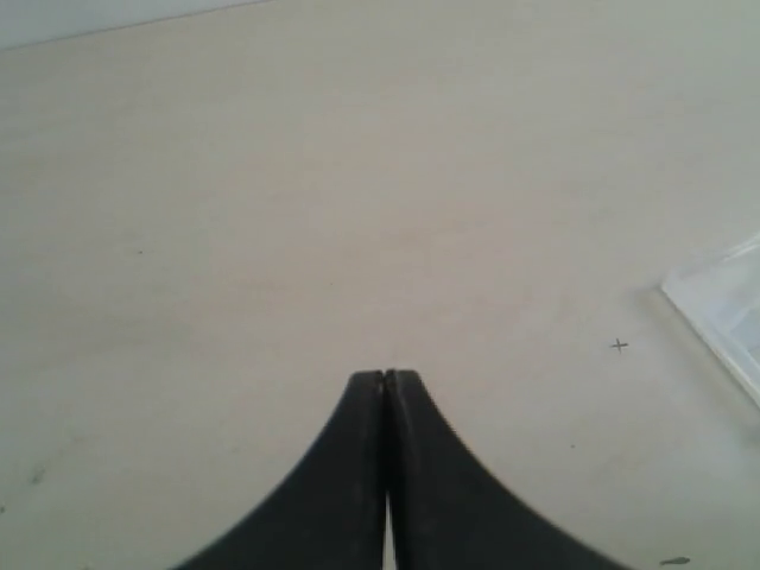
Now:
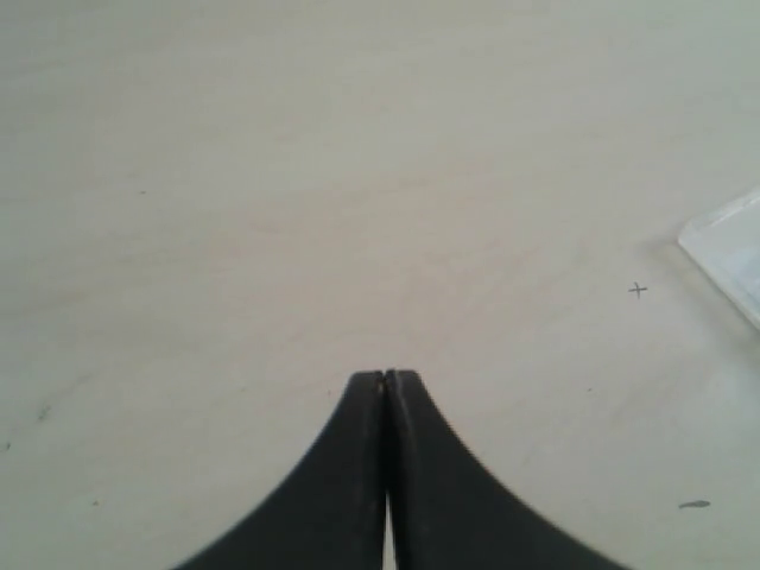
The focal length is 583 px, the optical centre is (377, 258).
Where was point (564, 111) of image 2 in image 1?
[548, 161]
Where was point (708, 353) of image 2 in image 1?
[690, 405]
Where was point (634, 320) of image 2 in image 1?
[618, 372]
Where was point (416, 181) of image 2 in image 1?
[404, 233]
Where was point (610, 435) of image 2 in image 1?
[595, 490]
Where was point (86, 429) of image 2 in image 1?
[80, 490]
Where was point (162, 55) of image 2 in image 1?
[158, 111]
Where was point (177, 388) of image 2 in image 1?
[170, 448]
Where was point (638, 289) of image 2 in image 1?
[619, 345]
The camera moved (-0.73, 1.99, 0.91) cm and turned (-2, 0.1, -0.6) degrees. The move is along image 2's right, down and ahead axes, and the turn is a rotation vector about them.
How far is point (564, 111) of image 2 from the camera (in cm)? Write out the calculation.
In image 1: (548, 161)
Lens distortion: small
Without the rotation = (548, 161) rotated by (2, -0.1, 0.6) degrees = (549, 142)
Parallax in y = 142 - 111 = 31 px
Pixels from centre = 142 - 258 = -116 px
Depth = (focal length * move down - pixels from centre * move ahead) / parallax = (583 * 1.99 - (-116) * 0.91) / 31 = (1160.17 - (-105.56)) / 31 = 1265.73 / 31 = 40.8 cm
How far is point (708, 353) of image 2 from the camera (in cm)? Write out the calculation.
In image 1: (690, 405)
Lens distortion: small
Without the rotation = (690, 405) rotated by (2, -0.1, 0.6) degrees = (685, 387)
Parallax in y = 387 - 353 = 34 px
Pixels from centre = 387 - 258 = 129 px
Depth = (focal length * move down - pixels from centre * move ahead) / parallax = (583 * 1.99 - 129 * 0.91) / 34 = (1160.17 - 117.39) / 34 = 1042.78 / 34 = 30.7 cm
